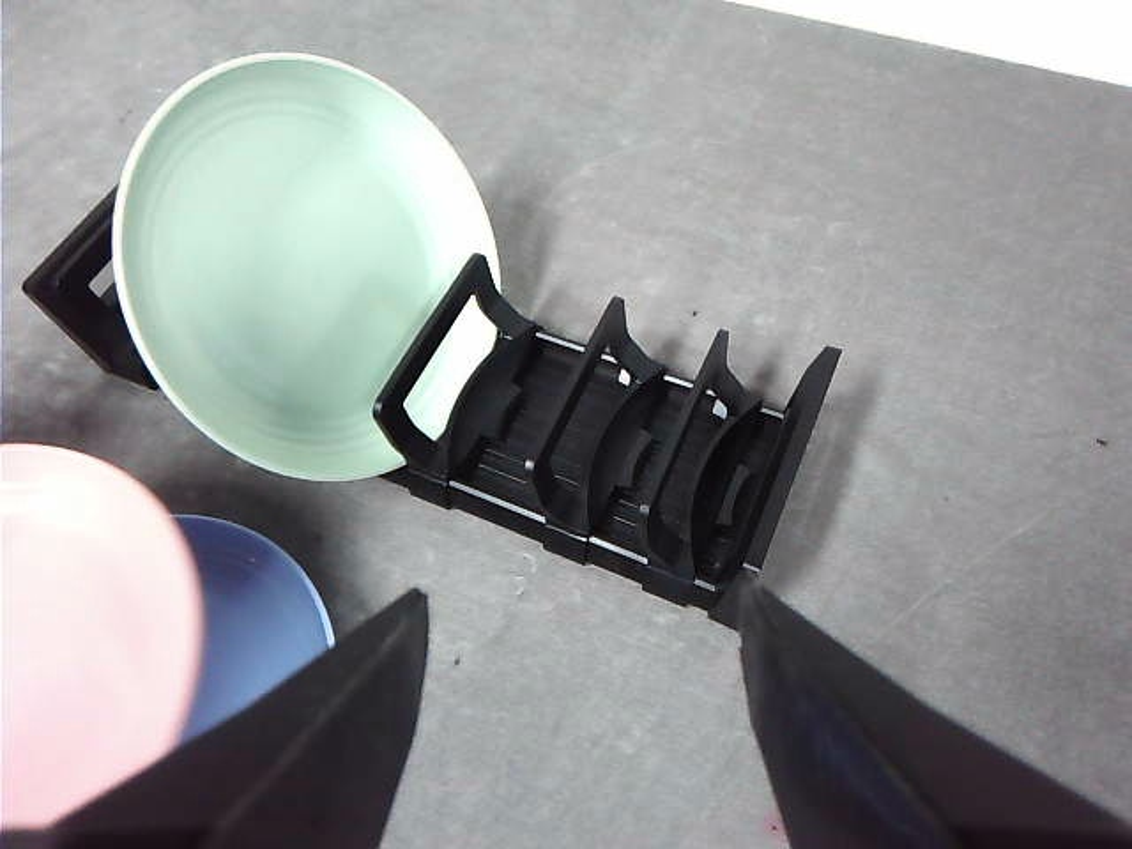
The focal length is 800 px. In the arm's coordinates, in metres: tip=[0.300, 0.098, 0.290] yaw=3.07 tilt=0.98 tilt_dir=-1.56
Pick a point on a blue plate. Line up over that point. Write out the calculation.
Blue plate: at (266, 611)
Going straight down, the gripper lands at: (648, 846)
Error right in the picture ≈ -0.181 m
Error up in the picture ≈ 0.099 m
Picture right, in the arm's axes = (cos(yaw), sin(yaw)) = (cos(3.07), sin(3.07)) = (-0.997, 0.072)
Picture up, in the arm's axes = (-sin(yaw), cos(yaw)) = (-0.072, -0.997)
Move = error right × picture right + error up × picture up = -0.181 × (-0.997, 0.072) + 0.099 × (-0.072, -0.997) = (0.173, -0.112) m
New position = tip + move = (0.300, 0.098) + (0.173, -0.112) = (0.473, -0.014) m
Length of the move = √(0.173² + (-0.112)²) = 0.206 m
Already lined up (within 0.02 m)? 0.206 ≥ 0.02, so no
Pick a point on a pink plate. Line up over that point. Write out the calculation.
Pink plate: at (103, 611)
Going straight down, the gripper lands at: (648, 846)
Error right in the picture ≈ -0.212 m
Error up in the picture ≈ 0.073 m
Picture right, in the arm's axes = (cos(yaw), sin(yaw)) = (cos(3.07), sin(3.07)) = (-0.997, 0.072)
Picture up, in the arm's axes = (-sin(yaw), cos(yaw)) = (-0.072, -0.997)
Move = error right × picture right + error up × picture up = -0.212 × (-0.997, 0.072) + 0.073 × (-0.072, -0.997) = (0.206, -0.088) m
New position = tip + move = (0.300, 0.098) + (0.206, -0.088) = (0.506, 0.010) m
Length of the move = √(0.206² + (-0.088)²) = 0.224 m
Already lined up (within 0.02 m)? 0.224 ≥ 0.02, so no
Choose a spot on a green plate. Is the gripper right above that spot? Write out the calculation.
Green plate: at (296, 213)
Going straight down, the gripper lands at: (648, 846)
Error right in the picture ≈ -0.158 m
Error up in the picture ≈ 0.264 m
Picture right, in the arm's axes = (cos(yaw), sin(yaw)) = (cos(3.07), sin(3.07)) = (-0.997, 0.072)
Picture up, in the arm's axes = (-sin(yaw), cos(yaw)) = (-0.072, -0.997)
Move = error right × picture right + error up × picture up = -0.158 × (-0.997, 0.072) + 0.264 × (-0.072, -0.997) = (0.139, -0.275) m
New position = tip + move = (0.300, 0.098) + (0.139, -0.275) = (0.439, -0.177) m
Length of the move = √(0.139² + (-0.275)²) = 0.308 m
Lined up (within 0.02 m)? 0.308 ≥ 0.02, so no
